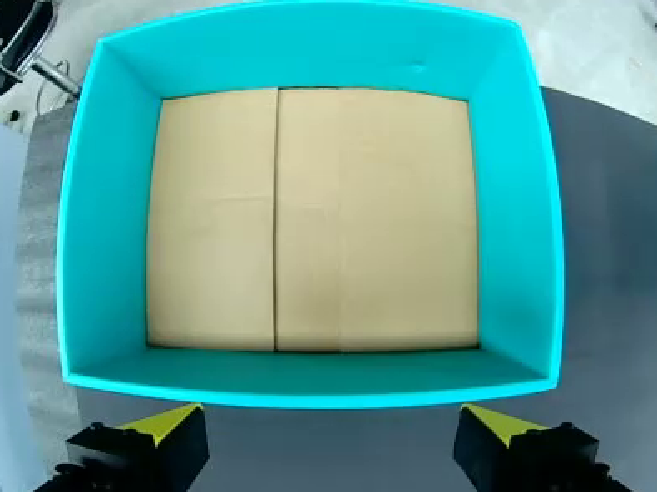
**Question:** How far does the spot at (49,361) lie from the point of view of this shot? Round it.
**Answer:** 0.34 m.

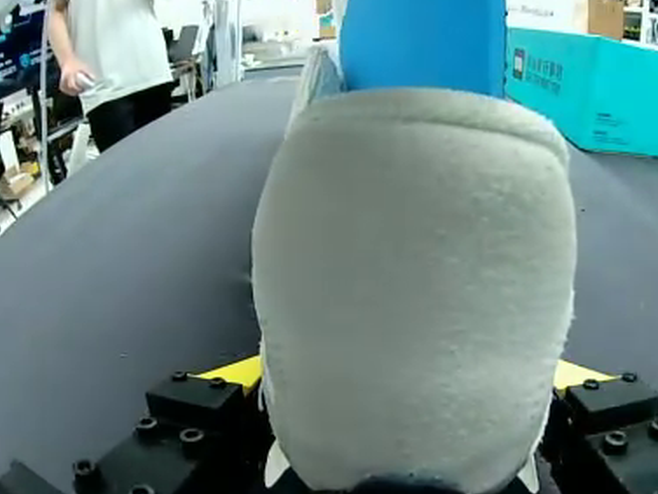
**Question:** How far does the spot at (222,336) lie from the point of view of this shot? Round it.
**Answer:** 0.17 m.

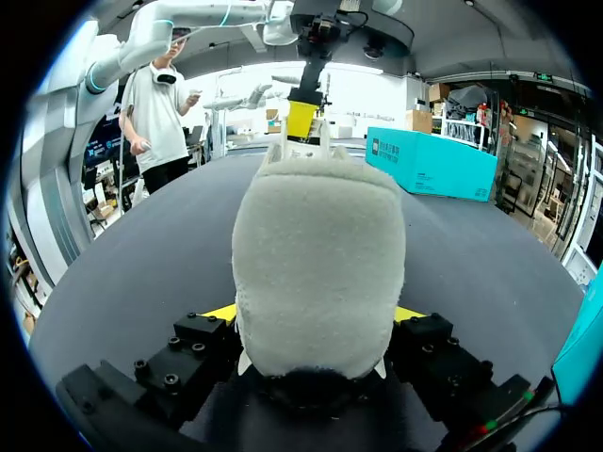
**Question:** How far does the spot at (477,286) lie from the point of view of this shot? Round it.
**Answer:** 0.16 m.

